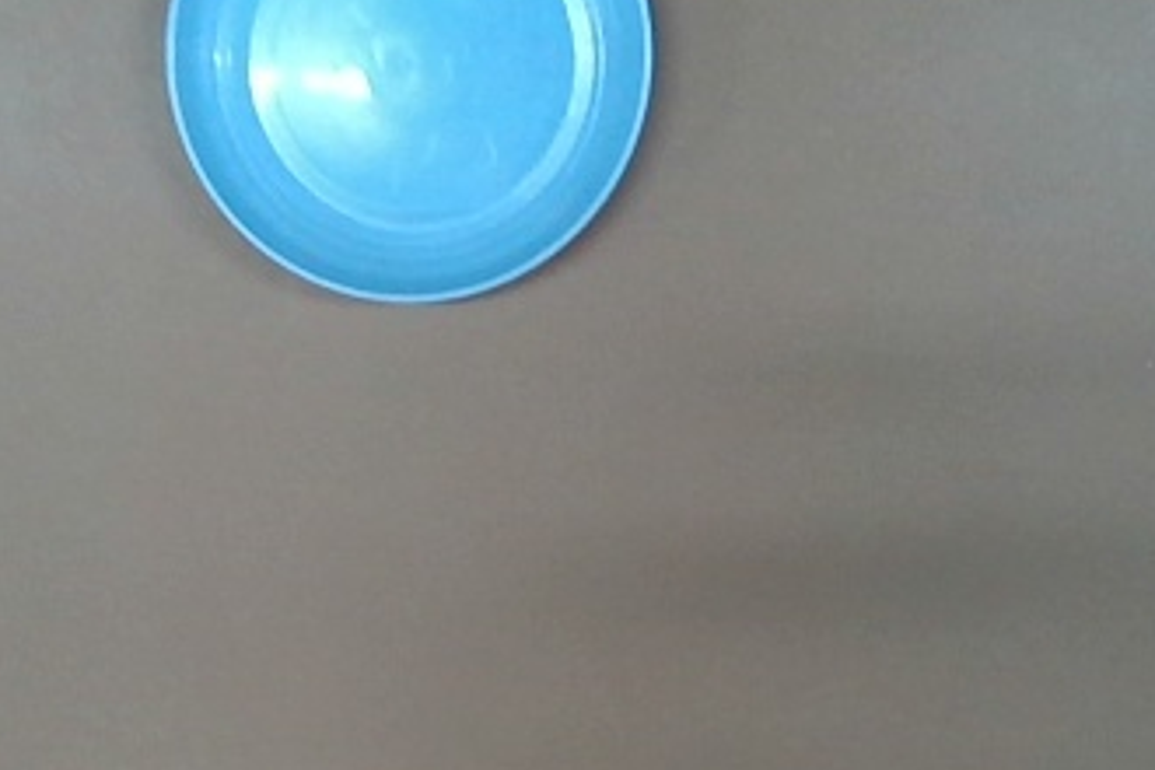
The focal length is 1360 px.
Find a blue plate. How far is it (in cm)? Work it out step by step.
Pixel: (407, 12)
Edge pixels: (169, 50), (649, 50)
Size in pixels = 649 - 169 = 480 px
Actual size ≈ 19.8 cm
Depth = focal length · actual size / size in pixels = 1360 · 19.8 / 480 = 56.1 cm
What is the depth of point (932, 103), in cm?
57.9
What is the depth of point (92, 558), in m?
0.624
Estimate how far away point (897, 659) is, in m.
0.627
